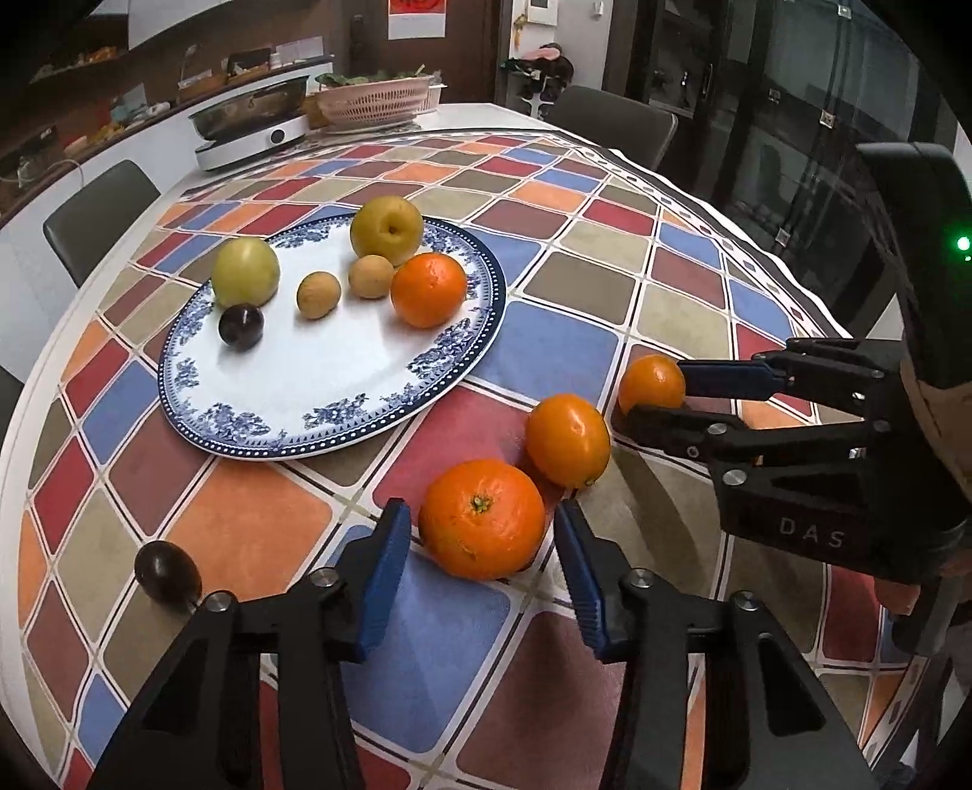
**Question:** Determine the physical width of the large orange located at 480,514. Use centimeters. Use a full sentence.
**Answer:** The large orange located at 480,514 is roughly 3.9cm across.

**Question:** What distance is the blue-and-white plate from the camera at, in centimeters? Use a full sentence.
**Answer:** The estimated depth of the blue-and-white plate from the camera is 16.8cm.

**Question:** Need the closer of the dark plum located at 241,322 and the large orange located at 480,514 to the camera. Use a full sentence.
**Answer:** Checking the dark plum located at 241,322 against the large orange located at 480,514, the one with less depth is the large orange.

